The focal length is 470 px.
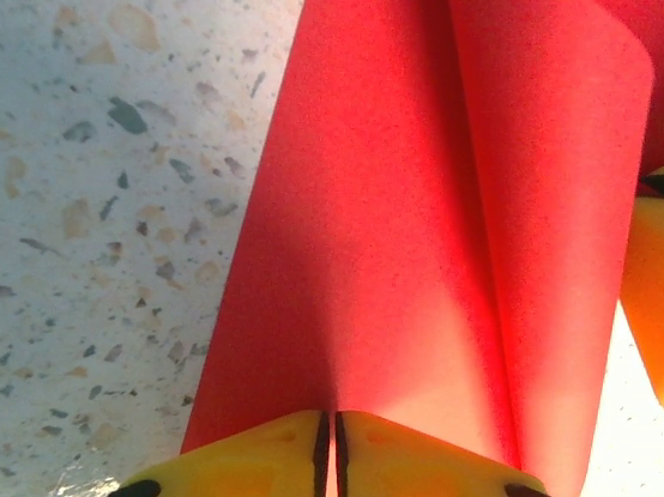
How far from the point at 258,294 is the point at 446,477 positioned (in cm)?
3.9

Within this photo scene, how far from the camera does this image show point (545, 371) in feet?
0.31

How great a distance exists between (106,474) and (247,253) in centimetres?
4.4

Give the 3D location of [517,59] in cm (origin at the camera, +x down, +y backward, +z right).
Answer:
(-2.6, -6.4, 2.5)

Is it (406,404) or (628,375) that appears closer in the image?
(406,404)

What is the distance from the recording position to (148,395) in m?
0.07

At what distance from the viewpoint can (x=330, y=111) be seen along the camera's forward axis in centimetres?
6.9

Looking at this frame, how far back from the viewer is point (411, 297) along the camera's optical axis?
0.09 m

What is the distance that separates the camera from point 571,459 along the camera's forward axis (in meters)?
0.11

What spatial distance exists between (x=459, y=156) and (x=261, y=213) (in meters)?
0.04

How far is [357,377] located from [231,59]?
0.199ft

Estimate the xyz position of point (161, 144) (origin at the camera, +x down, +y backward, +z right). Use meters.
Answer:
(-0.014, -0.061, -0.022)

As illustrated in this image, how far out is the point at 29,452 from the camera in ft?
0.22

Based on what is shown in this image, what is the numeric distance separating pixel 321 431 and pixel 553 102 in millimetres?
63

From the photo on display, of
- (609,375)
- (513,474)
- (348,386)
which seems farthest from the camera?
(609,375)

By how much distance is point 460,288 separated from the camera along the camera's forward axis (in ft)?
0.30

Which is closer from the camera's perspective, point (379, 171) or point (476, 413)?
point (379, 171)

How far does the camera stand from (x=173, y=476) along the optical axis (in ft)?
0.20

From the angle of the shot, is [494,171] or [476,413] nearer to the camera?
[494,171]

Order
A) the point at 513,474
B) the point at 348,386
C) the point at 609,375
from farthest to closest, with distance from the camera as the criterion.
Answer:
the point at 609,375
the point at 348,386
the point at 513,474

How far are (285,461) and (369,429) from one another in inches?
0.67

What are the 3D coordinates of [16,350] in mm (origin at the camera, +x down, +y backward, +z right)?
(14, -62, -43)

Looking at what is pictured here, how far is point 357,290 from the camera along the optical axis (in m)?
0.08
